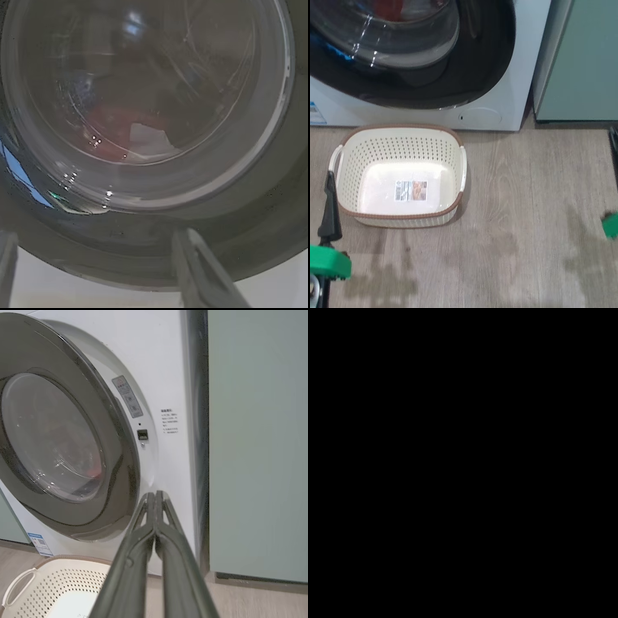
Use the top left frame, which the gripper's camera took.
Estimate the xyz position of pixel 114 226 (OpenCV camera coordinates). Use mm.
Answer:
(-51, 93, 502)

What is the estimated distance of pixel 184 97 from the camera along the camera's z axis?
482 mm

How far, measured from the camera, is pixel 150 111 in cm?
49.1

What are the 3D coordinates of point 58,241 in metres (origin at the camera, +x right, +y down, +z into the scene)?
(-0.124, 0.114, 0.504)

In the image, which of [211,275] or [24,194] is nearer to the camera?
[211,275]

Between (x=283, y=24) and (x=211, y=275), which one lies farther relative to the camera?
(x=283, y=24)

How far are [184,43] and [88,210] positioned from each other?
22.7cm

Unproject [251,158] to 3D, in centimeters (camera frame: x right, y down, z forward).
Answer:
(11.1, 0.6, 47.8)

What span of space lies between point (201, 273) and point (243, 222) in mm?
418

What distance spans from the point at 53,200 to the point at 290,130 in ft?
0.95

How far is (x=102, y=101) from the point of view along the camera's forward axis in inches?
19.17

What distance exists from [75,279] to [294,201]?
1.065 ft

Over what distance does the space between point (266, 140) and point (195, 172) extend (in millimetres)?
93

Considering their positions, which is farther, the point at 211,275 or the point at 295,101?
the point at 295,101

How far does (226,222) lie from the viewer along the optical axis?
1.619ft

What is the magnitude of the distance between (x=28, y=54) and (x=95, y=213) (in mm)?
206

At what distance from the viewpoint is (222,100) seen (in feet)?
1.56

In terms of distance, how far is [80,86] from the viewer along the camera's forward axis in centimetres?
47.7

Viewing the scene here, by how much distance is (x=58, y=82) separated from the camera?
1.551ft

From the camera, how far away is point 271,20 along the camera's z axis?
1.400 ft

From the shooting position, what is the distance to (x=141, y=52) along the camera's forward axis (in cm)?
46.0
